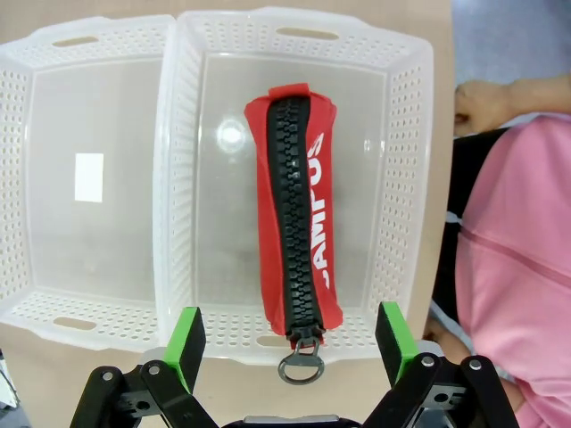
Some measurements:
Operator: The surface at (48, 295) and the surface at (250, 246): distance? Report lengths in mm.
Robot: 253 millimetres
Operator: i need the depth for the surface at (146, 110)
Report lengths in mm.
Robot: 289 millimetres
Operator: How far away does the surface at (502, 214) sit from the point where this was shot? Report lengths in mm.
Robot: 338 millimetres
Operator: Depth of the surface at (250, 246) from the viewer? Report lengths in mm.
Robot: 322 millimetres
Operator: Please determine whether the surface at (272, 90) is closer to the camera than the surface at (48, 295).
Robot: Yes
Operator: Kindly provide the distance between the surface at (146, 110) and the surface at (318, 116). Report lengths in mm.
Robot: 177 millimetres
